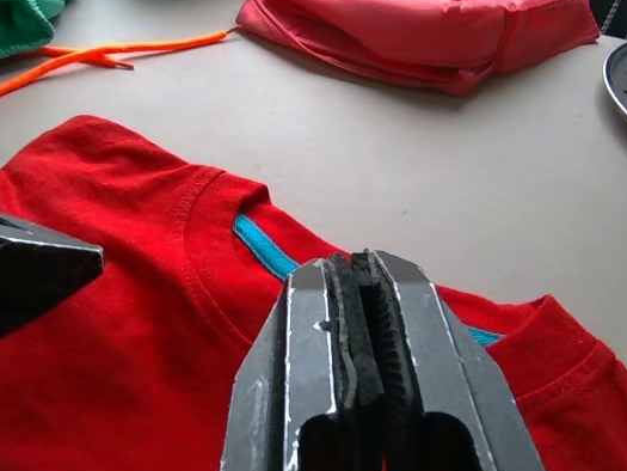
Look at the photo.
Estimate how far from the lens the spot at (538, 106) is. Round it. I'd estimate 30 centimeters.
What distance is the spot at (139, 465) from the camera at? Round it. I'd say 14 centimeters.
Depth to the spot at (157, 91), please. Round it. Maybe 29 centimeters.
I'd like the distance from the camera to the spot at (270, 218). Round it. Roughly 21 centimeters from the viewpoint.
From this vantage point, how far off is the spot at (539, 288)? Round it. Approximately 19 centimeters.
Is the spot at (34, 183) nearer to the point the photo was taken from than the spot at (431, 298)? No.
